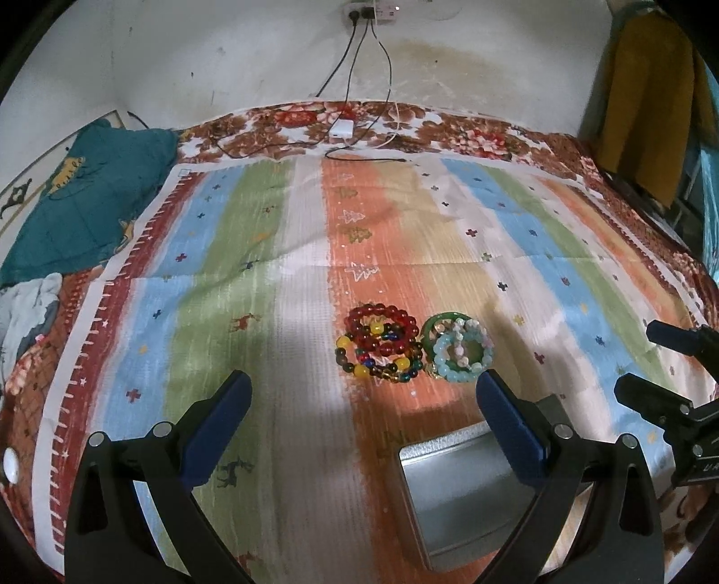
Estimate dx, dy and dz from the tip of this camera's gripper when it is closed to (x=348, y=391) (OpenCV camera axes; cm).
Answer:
(-1.4, 5.1, 10.9)

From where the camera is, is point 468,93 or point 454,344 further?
point 468,93

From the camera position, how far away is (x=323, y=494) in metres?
0.17

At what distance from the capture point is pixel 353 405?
231 mm

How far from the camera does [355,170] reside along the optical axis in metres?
0.55

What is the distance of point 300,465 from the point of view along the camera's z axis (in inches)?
7.40

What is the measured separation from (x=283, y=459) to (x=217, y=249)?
309 mm

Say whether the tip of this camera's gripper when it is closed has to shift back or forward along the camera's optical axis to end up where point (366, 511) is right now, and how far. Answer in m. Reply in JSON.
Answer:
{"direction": "forward", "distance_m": 0.037}

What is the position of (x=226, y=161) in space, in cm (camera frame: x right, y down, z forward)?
(-36.0, -35.5, 59.4)

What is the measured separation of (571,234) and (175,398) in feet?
2.41

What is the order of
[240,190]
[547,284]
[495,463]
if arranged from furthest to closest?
1. [240,190]
2. [547,284]
3. [495,463]

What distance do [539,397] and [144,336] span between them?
452 millimetres

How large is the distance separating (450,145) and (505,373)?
0.73 m

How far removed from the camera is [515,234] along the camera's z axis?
43.2 cm

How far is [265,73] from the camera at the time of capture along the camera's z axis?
2.185 ft

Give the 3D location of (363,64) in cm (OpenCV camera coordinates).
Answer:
(-0.4, -80.0, 69.9)

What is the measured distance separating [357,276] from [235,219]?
24.5 centimetres

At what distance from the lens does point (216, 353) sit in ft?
0.83

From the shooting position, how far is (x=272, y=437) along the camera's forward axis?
201 mm

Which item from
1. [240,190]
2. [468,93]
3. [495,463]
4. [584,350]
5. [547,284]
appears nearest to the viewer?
[495,463]

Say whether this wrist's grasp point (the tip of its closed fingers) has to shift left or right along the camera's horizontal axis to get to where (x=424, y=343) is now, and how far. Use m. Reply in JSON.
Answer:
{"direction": "right", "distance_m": 0.063}

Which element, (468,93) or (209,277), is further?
(468,93)

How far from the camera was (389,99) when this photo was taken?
810 mm

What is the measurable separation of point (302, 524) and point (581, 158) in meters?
1.40

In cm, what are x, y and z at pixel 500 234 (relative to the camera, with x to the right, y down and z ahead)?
(23.5, -10.8, 42.7)

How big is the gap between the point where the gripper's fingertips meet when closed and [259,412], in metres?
0.14
